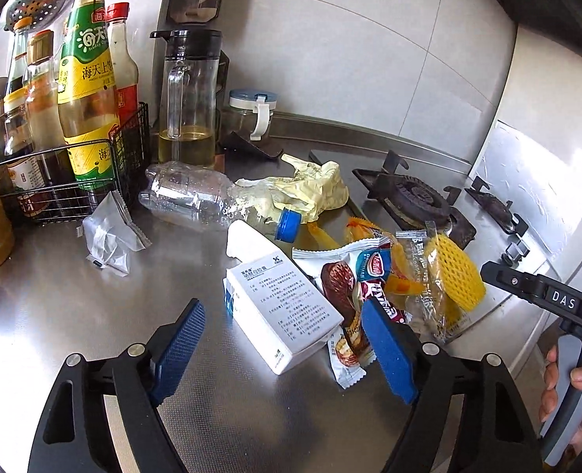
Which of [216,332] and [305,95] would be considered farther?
[305,95]

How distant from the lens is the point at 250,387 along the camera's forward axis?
137 millimetres

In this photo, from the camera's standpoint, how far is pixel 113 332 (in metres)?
0.134

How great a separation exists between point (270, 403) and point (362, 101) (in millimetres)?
599

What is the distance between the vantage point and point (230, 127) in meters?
0.370

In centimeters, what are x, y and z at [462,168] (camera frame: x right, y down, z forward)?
(66.5, -26.2, 73.5)

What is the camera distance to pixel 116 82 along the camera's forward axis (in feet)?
0.613

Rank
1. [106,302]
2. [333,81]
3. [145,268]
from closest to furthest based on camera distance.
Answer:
1. [106,302]
2. [145,268]
3. [333,81]

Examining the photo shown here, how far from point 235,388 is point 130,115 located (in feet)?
0.982

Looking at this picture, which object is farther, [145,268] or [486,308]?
[486,308]

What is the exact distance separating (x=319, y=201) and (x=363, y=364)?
146 millimetres

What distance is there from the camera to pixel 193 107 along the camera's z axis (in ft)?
0.741

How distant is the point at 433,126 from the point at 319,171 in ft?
1.918

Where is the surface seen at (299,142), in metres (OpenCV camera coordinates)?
(0.019, -0.203, 0.495)

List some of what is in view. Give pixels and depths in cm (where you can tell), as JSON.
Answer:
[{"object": "yellow crumpled bag", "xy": [305, 188], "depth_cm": 21.3}, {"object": "empty plastic bottle", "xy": [199, 201], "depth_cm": 19.8}, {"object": "snack wrapper", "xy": [347, 295], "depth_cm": 16.2}, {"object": "yellow foam net", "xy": [454, 275]}, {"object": "oil jug", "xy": [186, 98]}, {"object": "white box", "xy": [285, 310], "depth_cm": 13.9}]

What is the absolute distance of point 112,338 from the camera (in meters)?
0.131

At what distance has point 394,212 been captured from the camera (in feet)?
1.090

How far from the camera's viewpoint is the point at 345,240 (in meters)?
0.271
